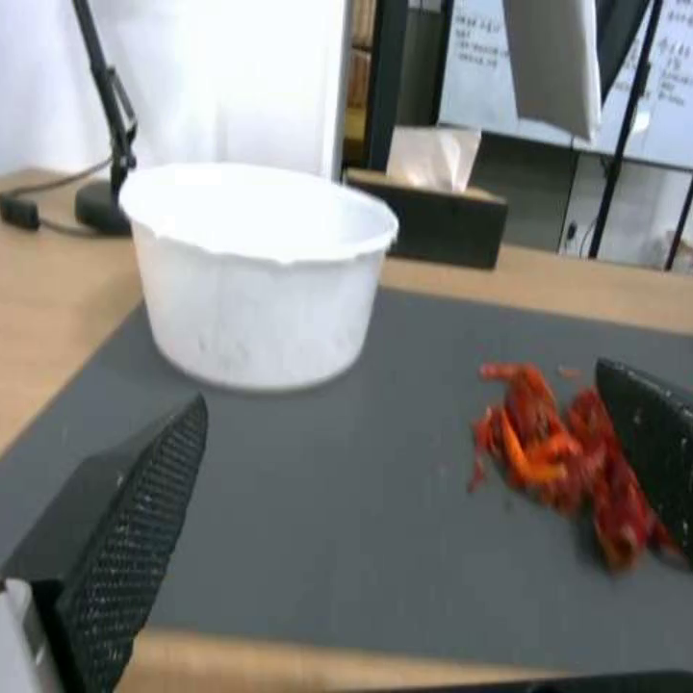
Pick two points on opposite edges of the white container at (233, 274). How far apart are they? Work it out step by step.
Actual size ≈ 17.1 cm
Endpoints: (137, 260), (373, 296)
Apparent size = √((373 − 137)² + (296 − 260)²) = 239 px
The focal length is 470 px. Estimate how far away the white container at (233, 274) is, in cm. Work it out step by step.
Depth = focal length × actual size ÷ apparent size = 470 × 17.1 ÷ 239 = 33.6 cm
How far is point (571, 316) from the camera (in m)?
0.594
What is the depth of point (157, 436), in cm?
10.0
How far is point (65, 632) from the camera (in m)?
0.071
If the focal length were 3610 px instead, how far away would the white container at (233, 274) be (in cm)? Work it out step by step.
Depth = focal length × actual size ÷ apparent size = 3610 × 17.1 ÷ 239 = 258.3 cm
